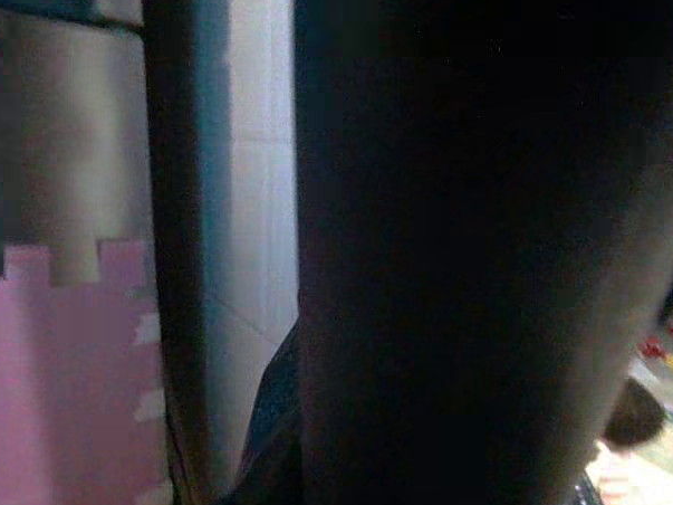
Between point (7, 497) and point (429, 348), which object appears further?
point (7, 497)

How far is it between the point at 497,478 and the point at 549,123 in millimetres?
43

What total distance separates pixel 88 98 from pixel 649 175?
1.718 feet

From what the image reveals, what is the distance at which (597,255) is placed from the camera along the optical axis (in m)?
0.045

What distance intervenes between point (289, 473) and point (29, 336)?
510 millimetres

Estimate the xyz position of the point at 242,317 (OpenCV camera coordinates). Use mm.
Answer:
(-123, 86, 596)

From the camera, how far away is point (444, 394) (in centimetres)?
5.1

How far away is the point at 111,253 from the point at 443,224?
20.55 inches

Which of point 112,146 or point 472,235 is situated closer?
point 472,235

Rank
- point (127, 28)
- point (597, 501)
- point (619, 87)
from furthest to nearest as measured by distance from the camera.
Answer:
point (127, 28) → point (597, 501) → point (619, 87)

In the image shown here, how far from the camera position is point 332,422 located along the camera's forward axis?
59mm

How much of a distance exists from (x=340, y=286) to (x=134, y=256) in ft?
1.694

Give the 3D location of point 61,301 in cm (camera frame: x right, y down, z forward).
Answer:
(-28.9, 5.1, 47.5)

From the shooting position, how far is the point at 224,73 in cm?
54.1

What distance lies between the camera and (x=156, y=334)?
0.551 m

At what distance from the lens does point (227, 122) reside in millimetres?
557

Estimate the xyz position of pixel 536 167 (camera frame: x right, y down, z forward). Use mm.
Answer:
(18, -8, 41)

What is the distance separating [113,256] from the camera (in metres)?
0.499

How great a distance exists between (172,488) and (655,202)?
2.329 ft

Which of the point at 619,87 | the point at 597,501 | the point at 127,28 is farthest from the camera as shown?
the point at 127,28

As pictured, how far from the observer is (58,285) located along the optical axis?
1.545 feet

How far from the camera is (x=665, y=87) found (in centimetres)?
3.8
